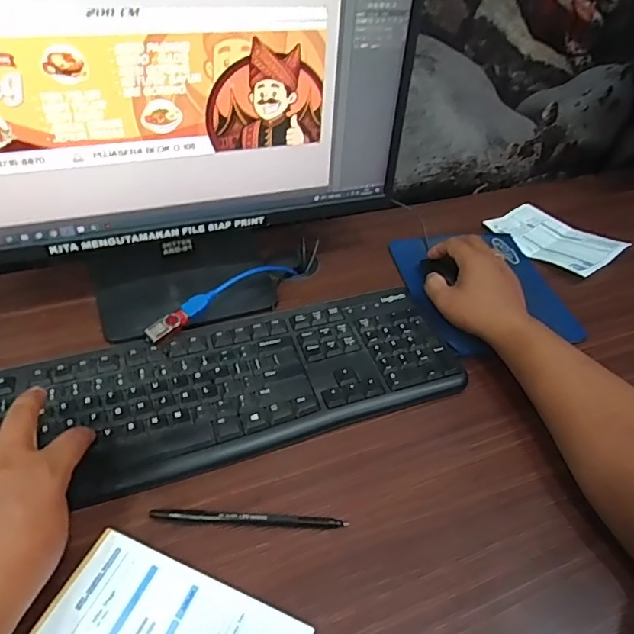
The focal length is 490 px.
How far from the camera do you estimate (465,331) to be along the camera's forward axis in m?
0.515

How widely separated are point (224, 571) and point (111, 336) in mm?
275

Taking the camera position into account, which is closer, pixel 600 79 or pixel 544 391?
pixel 544 391

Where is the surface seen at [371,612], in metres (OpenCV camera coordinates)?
(0.038, 0.207, 0.336)

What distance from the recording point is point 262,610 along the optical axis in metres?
0.329

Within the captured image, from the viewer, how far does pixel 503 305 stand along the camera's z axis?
19.20 inches

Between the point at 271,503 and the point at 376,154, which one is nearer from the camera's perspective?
the point at 271,503

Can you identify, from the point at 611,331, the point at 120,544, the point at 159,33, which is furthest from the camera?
the point at 611,331

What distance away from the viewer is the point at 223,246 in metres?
0.600

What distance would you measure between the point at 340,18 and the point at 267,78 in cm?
8.2

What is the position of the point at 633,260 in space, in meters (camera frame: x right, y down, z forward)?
(0.427, -0.076, 0.650)

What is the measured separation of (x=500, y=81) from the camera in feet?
2.244

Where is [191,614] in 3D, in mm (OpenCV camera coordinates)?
(-85, 200, 326)

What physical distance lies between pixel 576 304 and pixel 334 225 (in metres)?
0.333

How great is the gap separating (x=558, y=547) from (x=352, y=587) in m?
0.167

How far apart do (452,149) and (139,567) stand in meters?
0.664

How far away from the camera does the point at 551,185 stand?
2.919ft

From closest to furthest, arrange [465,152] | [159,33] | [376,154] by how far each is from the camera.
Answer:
1. [159,33]
2. [376,154]
3. [465,152]

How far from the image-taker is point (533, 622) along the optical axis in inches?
13.40

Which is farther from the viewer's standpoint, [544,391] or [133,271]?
[133,271]

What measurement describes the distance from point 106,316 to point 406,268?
1.159 feet

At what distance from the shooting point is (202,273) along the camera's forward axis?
57.9 cm

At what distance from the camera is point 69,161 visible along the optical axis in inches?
17.25
